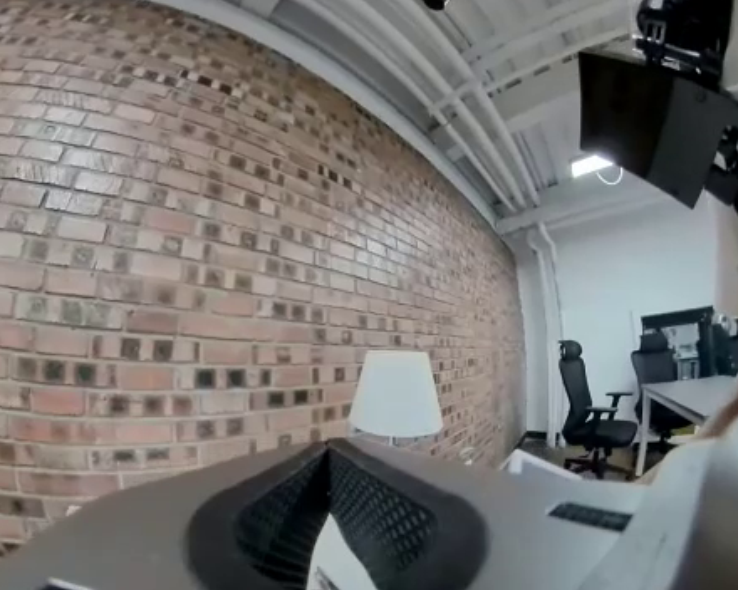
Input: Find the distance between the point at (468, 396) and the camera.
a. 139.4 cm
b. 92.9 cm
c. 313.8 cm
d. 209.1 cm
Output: a
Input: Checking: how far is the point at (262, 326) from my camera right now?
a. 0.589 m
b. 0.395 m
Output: a
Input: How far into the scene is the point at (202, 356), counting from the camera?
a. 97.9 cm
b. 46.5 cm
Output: b
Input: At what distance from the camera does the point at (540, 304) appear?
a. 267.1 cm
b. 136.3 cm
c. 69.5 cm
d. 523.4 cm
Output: a
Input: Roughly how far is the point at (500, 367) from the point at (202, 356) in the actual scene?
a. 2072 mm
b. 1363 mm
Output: a
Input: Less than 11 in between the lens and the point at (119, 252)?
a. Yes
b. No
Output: b
